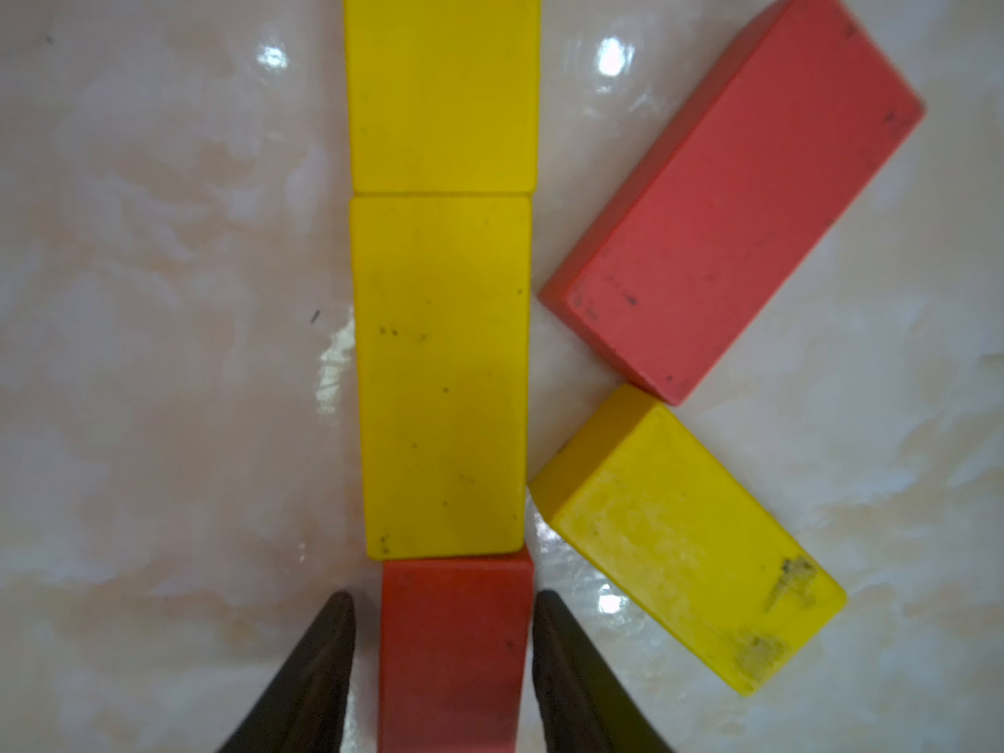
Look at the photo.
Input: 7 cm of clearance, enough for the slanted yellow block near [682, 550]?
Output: yes
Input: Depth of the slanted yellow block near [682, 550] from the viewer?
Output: Roughly 8.4 cm from the viewpoint.
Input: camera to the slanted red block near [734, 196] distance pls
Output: 7.1 cm from the camera.
